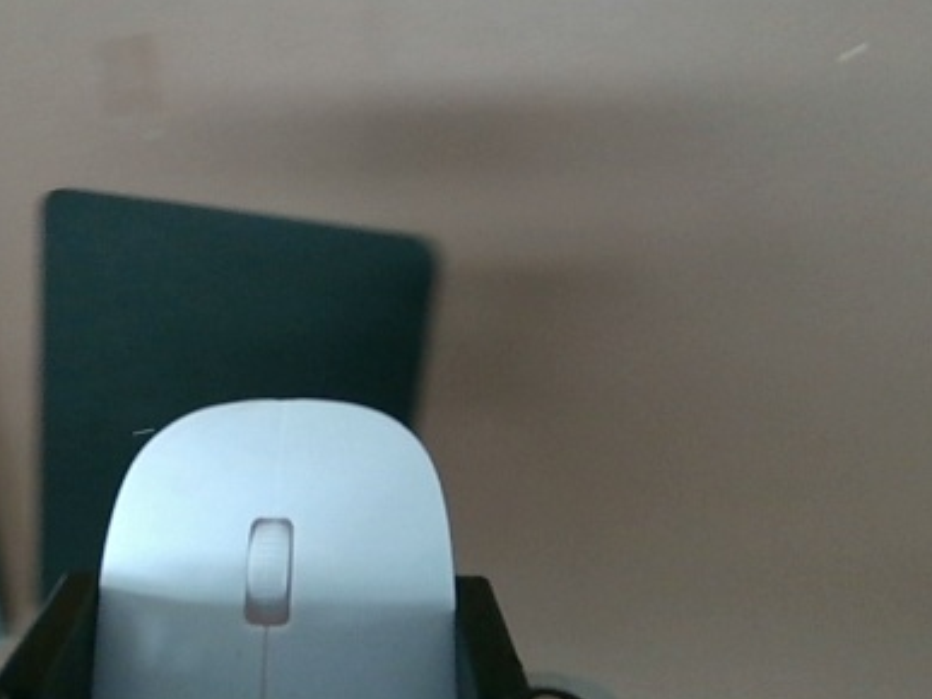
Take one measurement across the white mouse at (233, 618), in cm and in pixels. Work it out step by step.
Real size ≈ 5.3 cm
Edge pixels: (99, 618), (451, 618)
Size in the image = 451 − 99 = 352 px
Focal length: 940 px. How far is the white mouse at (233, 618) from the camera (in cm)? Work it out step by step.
Distance = focal length × real size ÷ size in the image = 940 × 5.3 ÷ 352 = 14.2 cm
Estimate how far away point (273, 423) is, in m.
0.16
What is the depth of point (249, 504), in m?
0.15
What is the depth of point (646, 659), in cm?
40.0
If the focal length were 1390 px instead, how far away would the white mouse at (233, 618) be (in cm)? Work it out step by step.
Distance = focal length × real size ÷ size in the image = 1390 × 5.3 ÷ 352 = 20.9 cm
